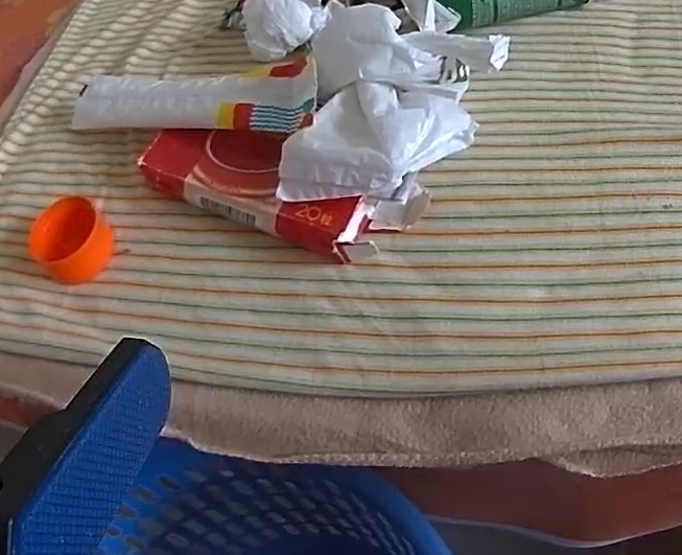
Prompt: Farther one, the point at (619,181) or the point at (452,14)?
Response: The point at (452,14).

Prompt: Is the point at (515,212) nearer the camera than the point at (30,157), or is it the reverse?
Response: The point at (515,212).

Prompt: Report the depth value at the point at (416,458). No need to be exact.
Response: 0.25 m.

Prompt: does the point at (533,247) exceed 0.4 m in distance from the camera
Response: No.

Prompt: What depth would a depth sensor at the camera report for the point at (489,257)? No need to be exact.
Response: 0.29 m.

